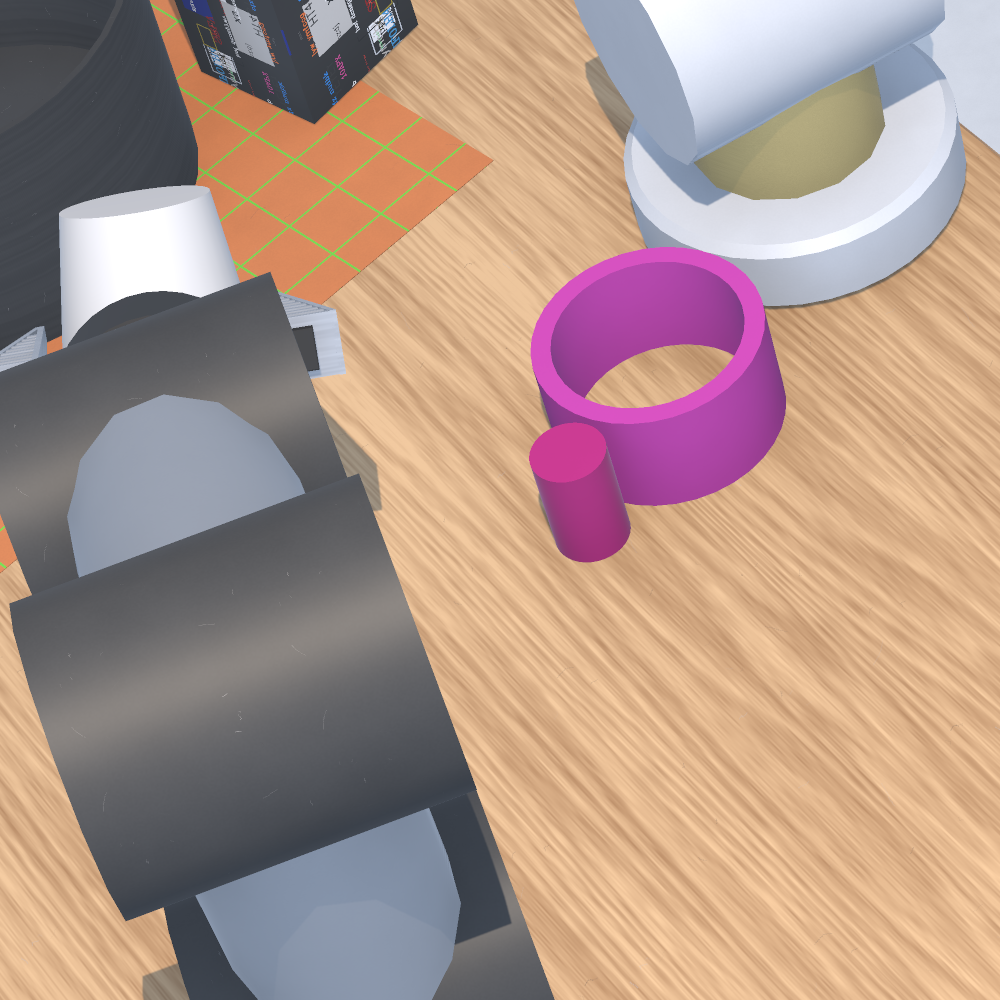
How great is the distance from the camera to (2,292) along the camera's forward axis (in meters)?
1.773

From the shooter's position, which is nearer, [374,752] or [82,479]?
[374,752]

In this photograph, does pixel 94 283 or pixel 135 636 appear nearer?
pixel 135 636

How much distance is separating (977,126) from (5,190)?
1.339 metres

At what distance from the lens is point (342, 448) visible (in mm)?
1725

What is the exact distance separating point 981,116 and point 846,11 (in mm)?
1344

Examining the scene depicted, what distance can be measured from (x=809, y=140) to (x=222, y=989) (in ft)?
1.729

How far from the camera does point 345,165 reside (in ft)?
6.010

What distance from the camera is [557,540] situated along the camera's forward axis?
5.439 ft

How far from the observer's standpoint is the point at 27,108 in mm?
1894

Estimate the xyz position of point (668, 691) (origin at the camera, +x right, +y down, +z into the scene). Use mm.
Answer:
(63, 71, 1608)

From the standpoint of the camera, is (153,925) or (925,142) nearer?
(153,925)

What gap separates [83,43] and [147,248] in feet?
1.033

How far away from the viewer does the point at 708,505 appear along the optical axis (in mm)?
1663

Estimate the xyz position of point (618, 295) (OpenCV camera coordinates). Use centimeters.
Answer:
(4.6, -8.0, 169.8)

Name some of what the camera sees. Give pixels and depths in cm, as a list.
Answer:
- cylinder (580, 492): 162.8 cm

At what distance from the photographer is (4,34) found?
6.296 feet

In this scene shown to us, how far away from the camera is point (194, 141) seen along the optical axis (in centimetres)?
185.4
